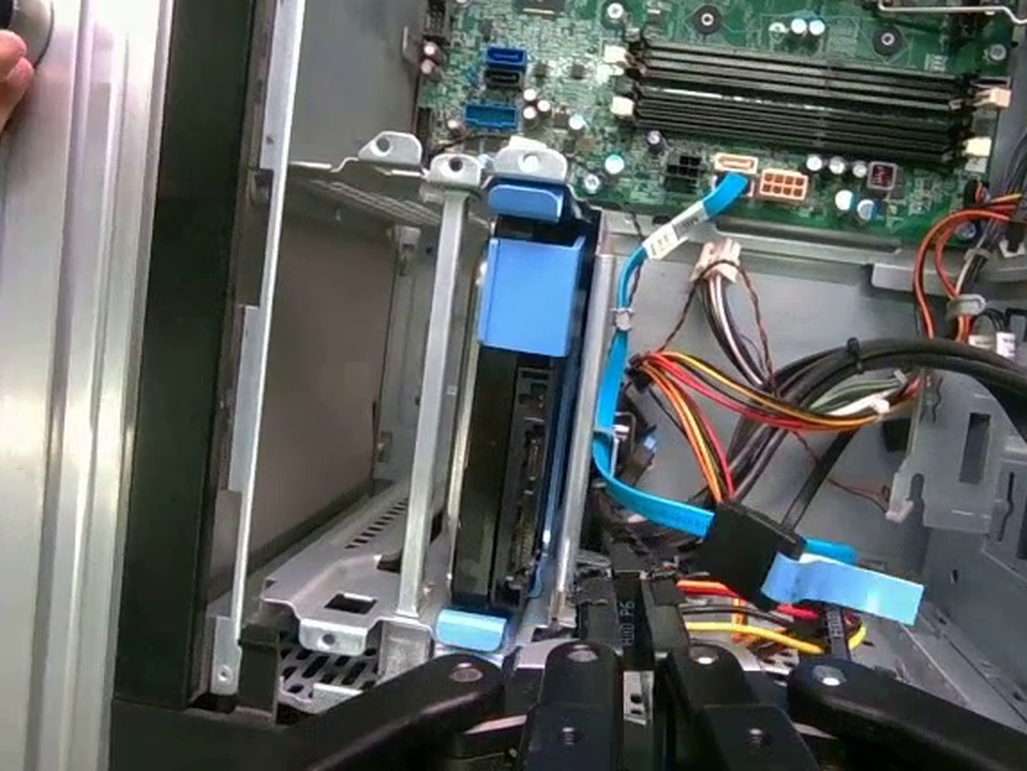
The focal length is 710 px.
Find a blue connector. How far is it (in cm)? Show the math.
Location: (484, 115)
Endpoints: (465, 116), (517, 116)
Apparent size = 517 - 465 = 52 px
True size ≈ 2.2 cm
Depth = focal length × true size / apparent size = 710 × 2.2 / 52 = 30.0 cm
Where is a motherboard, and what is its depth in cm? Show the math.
Location: (678, 49)
Endpoints: (424, 28), (1004, 88)
Apparent size = √((1004 - 424)² + (88 - 28)²) = 583 px
True size ≈ 23.6 cm
Depth = focal length × true size / apparent size = 710 × 23.6 / 583 = 28.7 cm
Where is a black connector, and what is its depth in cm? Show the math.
Location: (742, 542)
Endpoints: (729, 586), (766, 517)
Apparent size = √((766 - 729)² + (586 - 517)²) = 78 px
True size ≈ 1.8 cm
Depth = focal length × true size / apparent size = 710 × 1.8 / 78 = 16.4 cm
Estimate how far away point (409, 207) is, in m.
0.25
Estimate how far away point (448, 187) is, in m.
0.17
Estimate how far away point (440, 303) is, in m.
0.17
